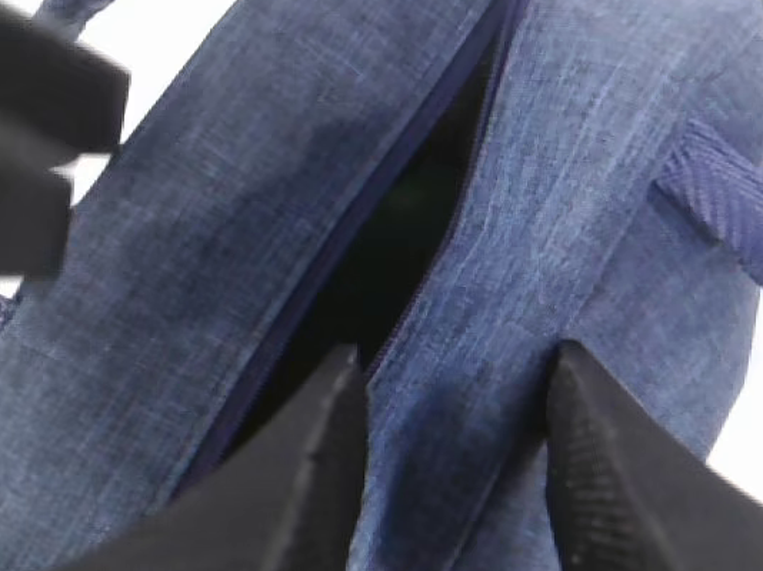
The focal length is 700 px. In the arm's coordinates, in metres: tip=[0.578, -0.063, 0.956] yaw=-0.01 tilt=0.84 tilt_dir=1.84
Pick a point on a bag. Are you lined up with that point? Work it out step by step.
Bag: at (623, 123)
Going straight down, the gripper lands at: (450, 390)
Gap right in the picture: about 0.034 m
Gap up in the picture: about 0.041 m
Picture right, in the arm's axes = (cos(yaw), sin(yaw)) = (cos(-0.01), sin(-0.01)) = (1.000, -0.010)
Picture up, in the arm's axes = (-sin(yaw), cos(yaw)) = (0.010, 1.000)
Move = gap right * picture right + gap up * picture up = 0.034 * (1.000, -0.010) + 0.041 * (0.010, 1.000) = (0.034, 0.041) m
Target = tip + move = (0.578, -0.063) + (0.034, 0.041) = (0.612, -0.022) m
Length of the move = sqrt(0.034^2 + 0.041^2) = 0.053 m
Lined up (within 0.02 m)? 0.053 >= 0.02, so no
